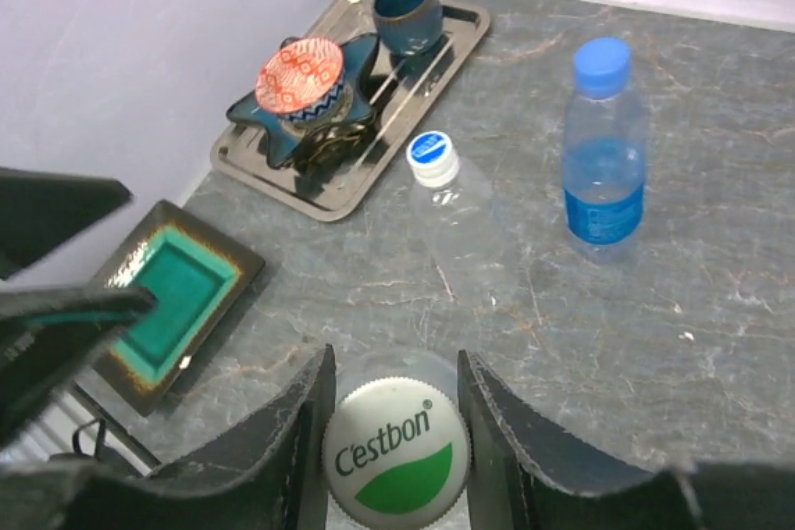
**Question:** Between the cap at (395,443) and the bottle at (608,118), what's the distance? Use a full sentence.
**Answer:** The distance separating the cap at (395,443) and the bottle at (608,118) is roughly 12.1 inches.

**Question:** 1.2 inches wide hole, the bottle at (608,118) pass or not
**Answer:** no

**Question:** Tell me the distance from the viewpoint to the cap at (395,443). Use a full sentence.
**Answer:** The cap at (395,443) sits 4.5 inches from the camera.

